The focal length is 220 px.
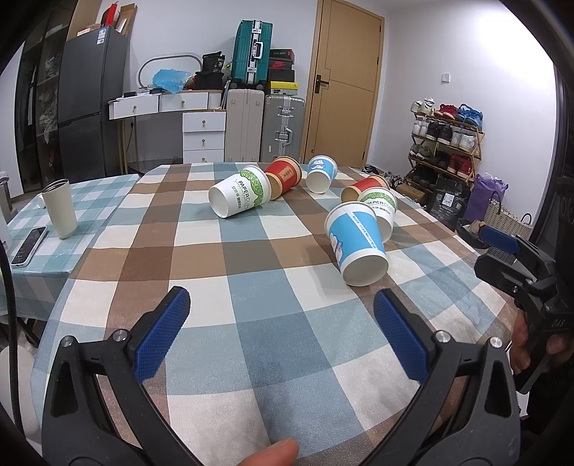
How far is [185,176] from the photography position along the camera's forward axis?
0.504 metres

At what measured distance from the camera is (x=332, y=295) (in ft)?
0.744

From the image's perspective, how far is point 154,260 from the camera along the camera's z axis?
23.7 cm

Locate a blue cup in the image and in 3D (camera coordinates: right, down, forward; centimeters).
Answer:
[356, 247], at (7.9, 2.4, 22.2)

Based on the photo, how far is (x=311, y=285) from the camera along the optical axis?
0.237 meters

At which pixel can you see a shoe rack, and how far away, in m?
(445, 142), 1.329 m

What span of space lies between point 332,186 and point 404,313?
0.487 m

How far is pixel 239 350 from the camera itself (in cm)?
15.9

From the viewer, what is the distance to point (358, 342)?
6.87 inches

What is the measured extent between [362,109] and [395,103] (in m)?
0.433

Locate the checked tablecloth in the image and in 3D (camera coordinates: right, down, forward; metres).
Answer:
(252, 315), at (-0.028, 0.085, 0.194)

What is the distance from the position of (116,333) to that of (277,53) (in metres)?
2.169

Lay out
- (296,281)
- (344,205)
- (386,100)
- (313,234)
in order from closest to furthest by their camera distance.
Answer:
(296,281) → (344,205) → (313,234) → (386,100)

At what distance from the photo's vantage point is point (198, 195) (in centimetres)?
41.4

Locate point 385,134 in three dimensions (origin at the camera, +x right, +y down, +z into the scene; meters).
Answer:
(1.289, -1.119, 2.358)

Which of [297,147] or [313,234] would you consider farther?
[297,147]

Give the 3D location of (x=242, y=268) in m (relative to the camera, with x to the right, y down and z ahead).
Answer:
(-0.045, 0.050, 0.249)

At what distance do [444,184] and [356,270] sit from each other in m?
1.690

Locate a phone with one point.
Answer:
(28, 245)

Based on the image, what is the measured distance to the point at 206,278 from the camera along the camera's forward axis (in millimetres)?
228

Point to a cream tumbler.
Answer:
(60, 207)

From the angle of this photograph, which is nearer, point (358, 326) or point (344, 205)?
point (358, 326)
